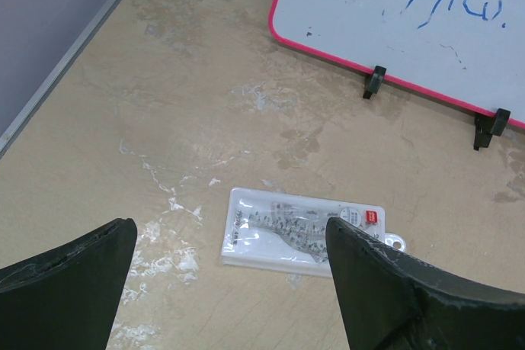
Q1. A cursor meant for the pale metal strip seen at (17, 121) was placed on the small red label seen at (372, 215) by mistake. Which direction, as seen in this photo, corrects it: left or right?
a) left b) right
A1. a)

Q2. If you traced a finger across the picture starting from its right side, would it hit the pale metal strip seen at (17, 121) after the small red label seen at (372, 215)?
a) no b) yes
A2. b)

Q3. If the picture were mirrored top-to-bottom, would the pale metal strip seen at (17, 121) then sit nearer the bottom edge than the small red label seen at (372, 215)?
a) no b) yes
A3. b)

